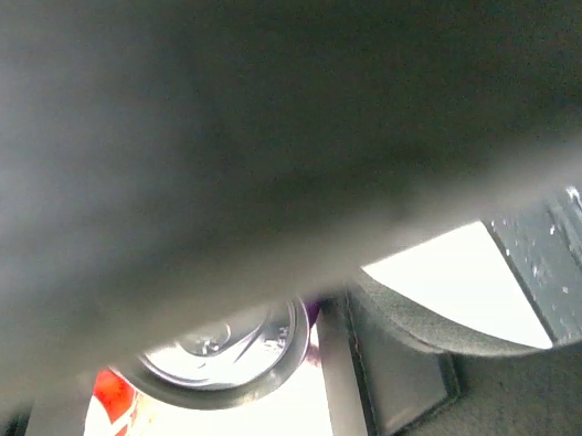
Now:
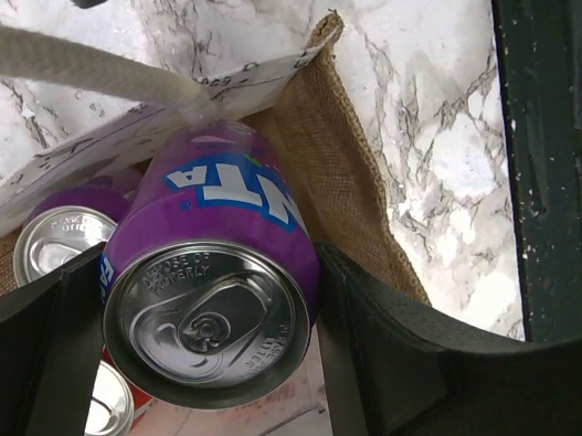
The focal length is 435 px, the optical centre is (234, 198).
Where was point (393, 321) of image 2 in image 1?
on the gripper
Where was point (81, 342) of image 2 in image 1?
on the gripper
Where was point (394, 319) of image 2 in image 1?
on the gripper
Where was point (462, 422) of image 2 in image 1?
on the gripper
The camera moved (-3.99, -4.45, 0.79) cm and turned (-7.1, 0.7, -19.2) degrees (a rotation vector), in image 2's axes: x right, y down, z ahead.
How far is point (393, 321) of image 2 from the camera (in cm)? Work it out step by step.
Match in image 1: it moves with the camera, so can't triangulate
Depth ≈ 8.0 cm
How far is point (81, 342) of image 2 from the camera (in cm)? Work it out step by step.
Match in image 1: it moves with the camera, so can't triangulate
Depth ≈ 10.9 cm
